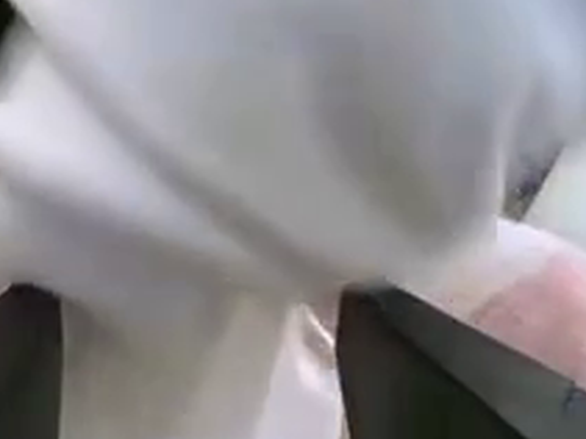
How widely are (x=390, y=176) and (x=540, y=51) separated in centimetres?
1.9

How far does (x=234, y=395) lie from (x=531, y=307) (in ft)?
0.836

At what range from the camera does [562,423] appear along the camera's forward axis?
0.074 meters

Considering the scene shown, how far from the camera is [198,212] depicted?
3.88 inches

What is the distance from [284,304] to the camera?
110 millimetres

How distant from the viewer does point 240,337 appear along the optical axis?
0.112 m

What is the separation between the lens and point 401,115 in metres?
0.097

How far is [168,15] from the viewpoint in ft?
0.303

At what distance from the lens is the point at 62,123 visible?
0.096 m

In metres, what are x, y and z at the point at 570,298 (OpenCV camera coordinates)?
(0.095, 0.027, 0.348)

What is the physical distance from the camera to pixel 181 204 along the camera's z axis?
0.322ft

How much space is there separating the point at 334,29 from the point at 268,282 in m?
0.030

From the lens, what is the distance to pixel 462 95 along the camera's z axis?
9.6cm

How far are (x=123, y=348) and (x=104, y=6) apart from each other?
0.136ft

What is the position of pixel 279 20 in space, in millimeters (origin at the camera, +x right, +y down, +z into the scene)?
(-2, -20, 92)

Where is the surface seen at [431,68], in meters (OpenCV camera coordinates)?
(0.013, -0.015, 0.095)
